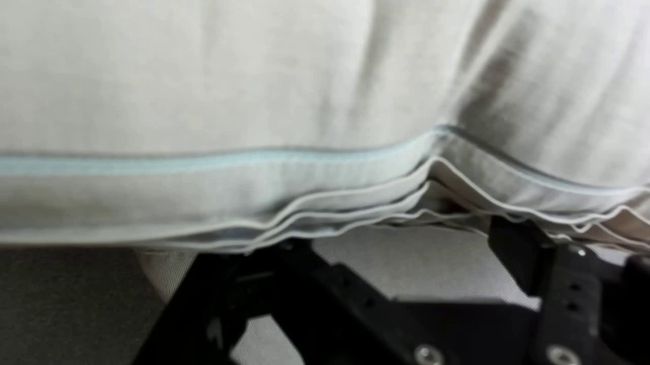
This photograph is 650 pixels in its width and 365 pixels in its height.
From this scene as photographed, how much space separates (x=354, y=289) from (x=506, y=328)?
36 mm

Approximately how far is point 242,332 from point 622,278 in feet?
0.379

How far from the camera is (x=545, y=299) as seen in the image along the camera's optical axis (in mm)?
88

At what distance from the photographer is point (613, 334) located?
11.6cm

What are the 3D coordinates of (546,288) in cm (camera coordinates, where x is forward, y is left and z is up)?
(9.2, -5.4, -2.6)

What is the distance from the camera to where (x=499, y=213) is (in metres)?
0.136

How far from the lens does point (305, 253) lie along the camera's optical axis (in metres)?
0.116

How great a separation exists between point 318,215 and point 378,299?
35 mm

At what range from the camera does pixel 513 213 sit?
13.7 centimetres

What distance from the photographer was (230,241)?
105mm

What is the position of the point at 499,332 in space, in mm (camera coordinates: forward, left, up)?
(86, -39, -35)

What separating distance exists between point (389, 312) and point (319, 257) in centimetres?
3.6

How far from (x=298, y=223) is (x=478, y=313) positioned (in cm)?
5.6

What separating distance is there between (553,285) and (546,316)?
0.054ft

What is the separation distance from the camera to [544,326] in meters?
0.076

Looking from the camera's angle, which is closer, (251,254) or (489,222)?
(251,254)

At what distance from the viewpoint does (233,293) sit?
0.106m

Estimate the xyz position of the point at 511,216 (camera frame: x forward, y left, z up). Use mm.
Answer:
(144, -70, -13)

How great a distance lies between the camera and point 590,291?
0.299ft
